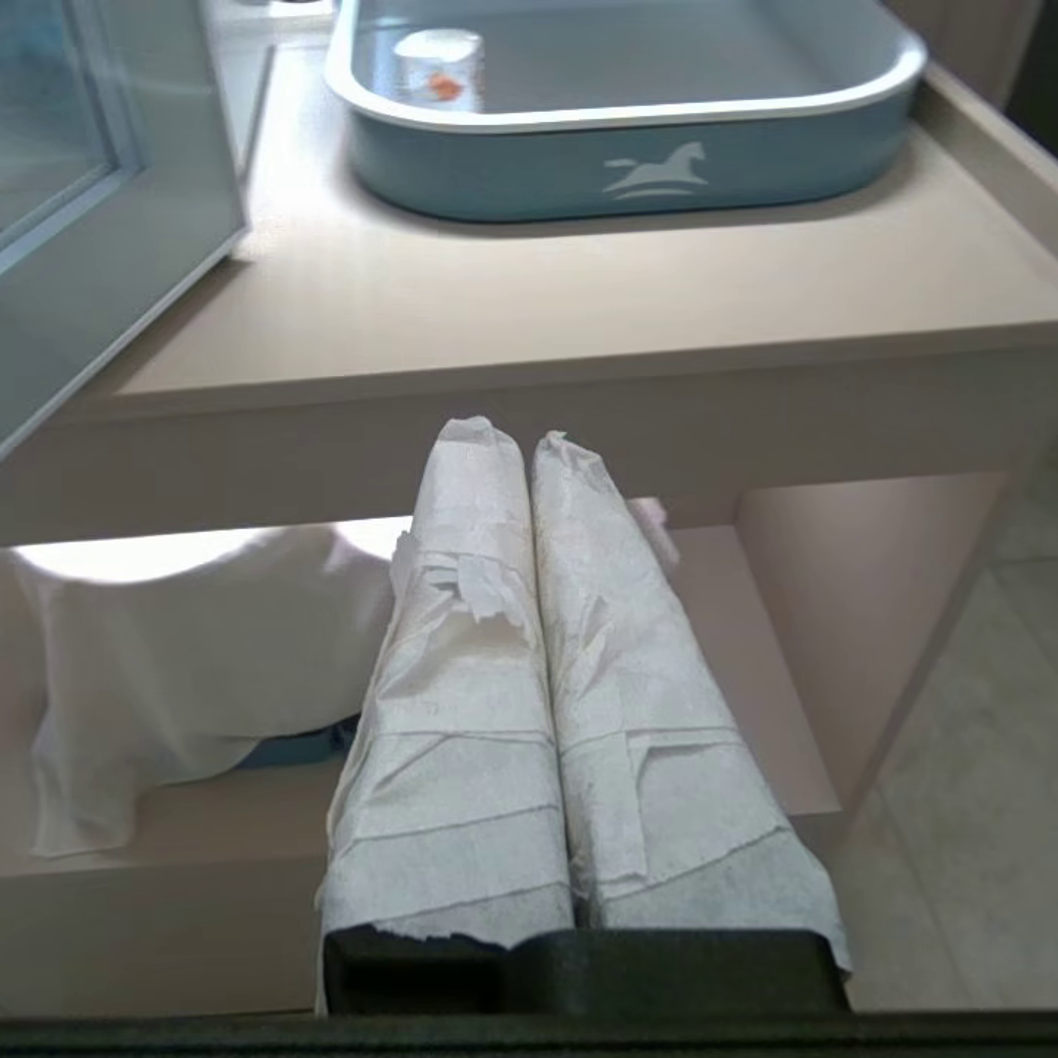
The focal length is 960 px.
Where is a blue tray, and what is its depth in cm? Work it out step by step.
Position in the image: (629, 147)
Endpoints: (350, 111), (908, 111)
Size in the image = 908 - 350 = 558 px
Physical size ≈ 30.7 cm
Depth = focal length · physical size / size in the image = 960 · 30.7 / 558 = 52.8 cm
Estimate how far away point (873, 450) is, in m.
0.51
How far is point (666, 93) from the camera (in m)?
0.65
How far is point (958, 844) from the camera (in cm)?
118.2
